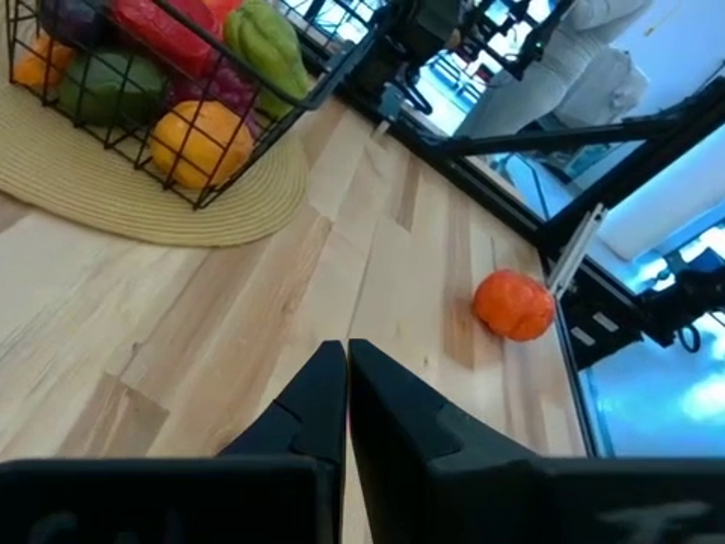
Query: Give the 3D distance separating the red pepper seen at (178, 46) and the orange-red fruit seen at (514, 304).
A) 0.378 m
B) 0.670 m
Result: A)
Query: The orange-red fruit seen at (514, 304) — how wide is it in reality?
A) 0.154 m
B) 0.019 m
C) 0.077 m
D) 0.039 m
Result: C)
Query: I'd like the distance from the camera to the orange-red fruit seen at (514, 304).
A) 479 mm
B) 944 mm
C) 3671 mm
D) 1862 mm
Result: A)
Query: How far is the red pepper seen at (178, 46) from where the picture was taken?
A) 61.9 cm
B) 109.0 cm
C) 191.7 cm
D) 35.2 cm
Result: D)
